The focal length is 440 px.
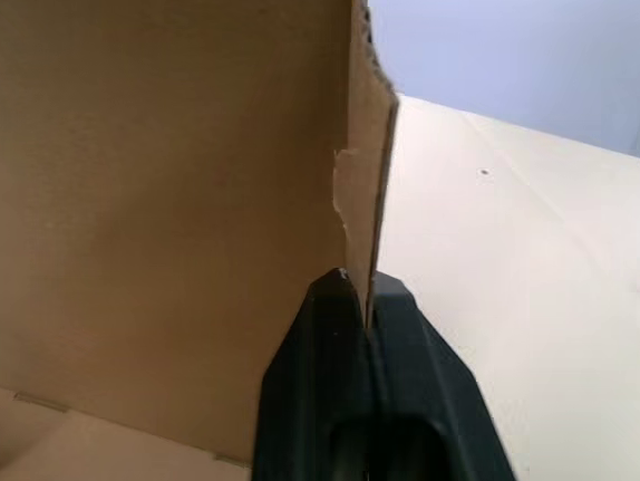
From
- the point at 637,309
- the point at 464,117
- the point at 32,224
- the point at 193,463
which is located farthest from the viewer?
the point at 464,117

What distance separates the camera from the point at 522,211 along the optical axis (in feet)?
1.146

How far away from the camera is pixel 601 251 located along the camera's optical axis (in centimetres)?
31.0

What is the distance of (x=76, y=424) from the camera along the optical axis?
20.3cm

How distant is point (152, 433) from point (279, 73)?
17.9 centimetres

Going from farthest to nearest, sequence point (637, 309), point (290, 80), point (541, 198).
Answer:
point (541, 198) → point (637, 309) → point (290, 80)

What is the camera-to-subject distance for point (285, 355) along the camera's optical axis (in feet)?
0.214

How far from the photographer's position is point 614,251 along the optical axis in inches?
12.14

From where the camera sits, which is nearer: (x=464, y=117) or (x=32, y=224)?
(x=32, y=224)

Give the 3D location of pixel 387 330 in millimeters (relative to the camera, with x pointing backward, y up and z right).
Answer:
(-66, -14, 10)

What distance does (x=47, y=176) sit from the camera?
11.0 centimetres

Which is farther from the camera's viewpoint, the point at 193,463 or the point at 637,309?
the point at 637,309

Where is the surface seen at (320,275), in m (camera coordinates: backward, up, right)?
(-0.093, -0.007, 0.000)

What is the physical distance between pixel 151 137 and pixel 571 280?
0.288 m

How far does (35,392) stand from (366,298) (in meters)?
0.203

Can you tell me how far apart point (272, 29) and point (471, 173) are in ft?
1.144

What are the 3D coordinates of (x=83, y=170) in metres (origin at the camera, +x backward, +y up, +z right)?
(-0.107, 0.017, -0.059)

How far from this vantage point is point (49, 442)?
0.202 m

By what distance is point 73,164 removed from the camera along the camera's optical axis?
106mm

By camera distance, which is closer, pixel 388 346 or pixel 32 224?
pixel 388 346

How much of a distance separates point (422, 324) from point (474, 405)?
0.55 inches

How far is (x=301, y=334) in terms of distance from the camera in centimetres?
6.7

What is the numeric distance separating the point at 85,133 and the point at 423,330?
86 mm
